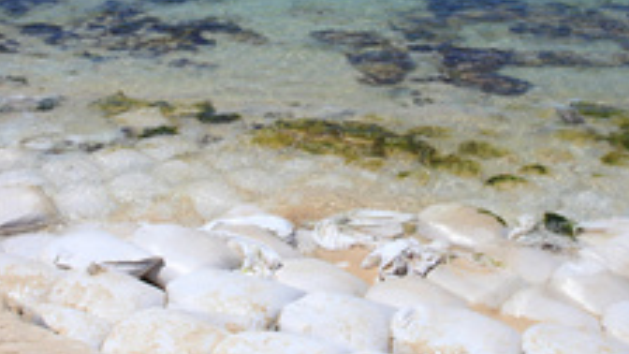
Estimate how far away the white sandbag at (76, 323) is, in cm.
321.2
